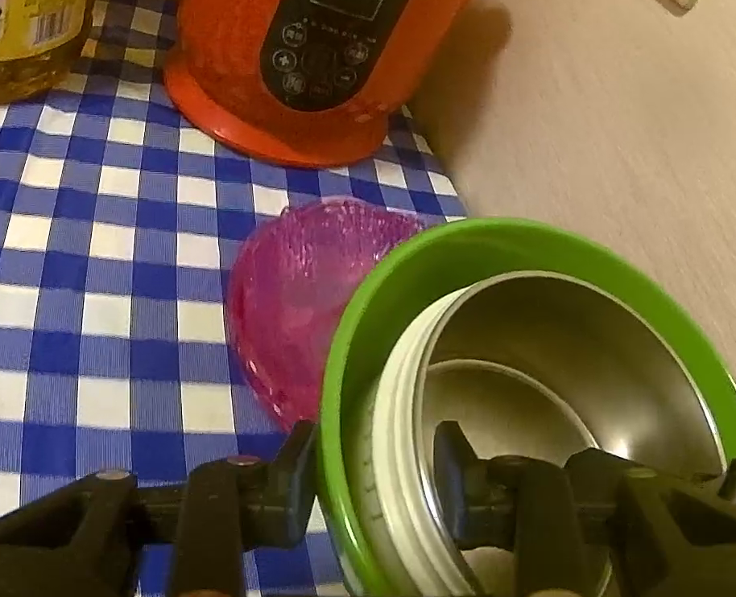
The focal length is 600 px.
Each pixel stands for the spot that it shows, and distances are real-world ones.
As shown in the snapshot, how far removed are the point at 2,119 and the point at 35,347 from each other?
7.77 inches

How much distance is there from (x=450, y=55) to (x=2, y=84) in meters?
0.409

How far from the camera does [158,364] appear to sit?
0.310 metres

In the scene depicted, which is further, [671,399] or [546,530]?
[671,399]

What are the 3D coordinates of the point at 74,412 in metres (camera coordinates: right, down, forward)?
(-0.147, 0.057, 0.271)

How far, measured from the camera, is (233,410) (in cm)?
31.2

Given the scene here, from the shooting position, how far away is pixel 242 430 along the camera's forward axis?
1.005 ft

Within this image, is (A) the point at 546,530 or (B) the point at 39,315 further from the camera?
(B) the point at 39,315

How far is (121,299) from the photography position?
12.78 inches

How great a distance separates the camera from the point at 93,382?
286 mm

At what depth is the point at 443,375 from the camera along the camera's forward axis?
190 millimetres

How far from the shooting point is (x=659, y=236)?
0.357 meters

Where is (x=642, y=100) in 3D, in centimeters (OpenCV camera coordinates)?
(18.7, -13.5, 36.5)

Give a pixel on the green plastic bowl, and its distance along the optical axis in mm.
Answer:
(477,246), 181 mm

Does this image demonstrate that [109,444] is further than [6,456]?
Yes

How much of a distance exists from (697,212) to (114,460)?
35.7 centimetres

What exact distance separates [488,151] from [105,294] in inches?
13.36

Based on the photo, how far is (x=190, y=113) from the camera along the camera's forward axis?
0.437 m

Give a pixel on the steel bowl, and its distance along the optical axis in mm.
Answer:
[565,359], 192 mm

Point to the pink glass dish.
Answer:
[299, 286]
